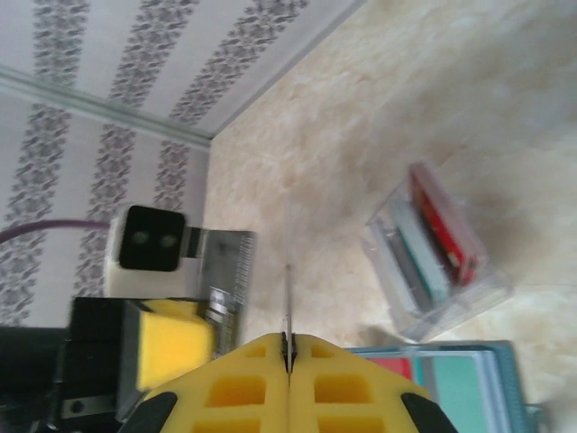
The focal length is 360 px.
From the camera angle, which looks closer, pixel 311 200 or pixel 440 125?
pixel 440 125

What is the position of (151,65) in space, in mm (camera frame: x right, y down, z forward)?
(-265, -298, 677)

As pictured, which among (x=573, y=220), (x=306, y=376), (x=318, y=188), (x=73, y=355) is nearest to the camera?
(x=306, y=376)

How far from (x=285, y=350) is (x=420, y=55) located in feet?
1.270

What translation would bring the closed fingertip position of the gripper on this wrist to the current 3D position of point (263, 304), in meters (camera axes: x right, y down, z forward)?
(-0.039, 0.095, 0.456)

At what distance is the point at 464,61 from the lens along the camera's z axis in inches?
13.01

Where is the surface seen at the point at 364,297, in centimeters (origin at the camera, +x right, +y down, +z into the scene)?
(8.2, 8.3, 38.4)

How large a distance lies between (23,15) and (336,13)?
501mm

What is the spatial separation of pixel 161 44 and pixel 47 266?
0.480 m

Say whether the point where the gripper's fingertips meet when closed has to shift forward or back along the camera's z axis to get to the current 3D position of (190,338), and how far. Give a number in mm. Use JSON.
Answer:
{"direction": "forward", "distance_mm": 65}

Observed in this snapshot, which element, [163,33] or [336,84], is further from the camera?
[163,33]

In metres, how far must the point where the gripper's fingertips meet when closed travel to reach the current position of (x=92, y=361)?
0.154

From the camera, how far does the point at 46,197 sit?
716 millimetres

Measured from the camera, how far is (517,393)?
245 mm

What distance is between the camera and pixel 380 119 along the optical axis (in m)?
0.409

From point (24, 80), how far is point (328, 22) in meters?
0.625

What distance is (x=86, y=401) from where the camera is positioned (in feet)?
0.622

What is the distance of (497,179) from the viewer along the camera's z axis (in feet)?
0.944

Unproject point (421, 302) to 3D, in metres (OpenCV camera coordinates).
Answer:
(0.101, 0.063, 0.269)

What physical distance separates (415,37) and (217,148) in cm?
54.9

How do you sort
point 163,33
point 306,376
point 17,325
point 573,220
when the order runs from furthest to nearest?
1. point 17,325
2. point 163,33
3. point 573,220
4. point 306,376

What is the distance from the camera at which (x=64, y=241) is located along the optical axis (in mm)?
719

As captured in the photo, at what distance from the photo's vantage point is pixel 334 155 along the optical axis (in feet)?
1.539

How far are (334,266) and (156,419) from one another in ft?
1.262

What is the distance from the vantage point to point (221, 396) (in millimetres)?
72

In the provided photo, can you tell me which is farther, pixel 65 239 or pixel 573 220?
pixel 65 239

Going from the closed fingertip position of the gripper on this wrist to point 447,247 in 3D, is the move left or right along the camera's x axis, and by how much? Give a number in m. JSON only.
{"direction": "right", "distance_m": 0.111}
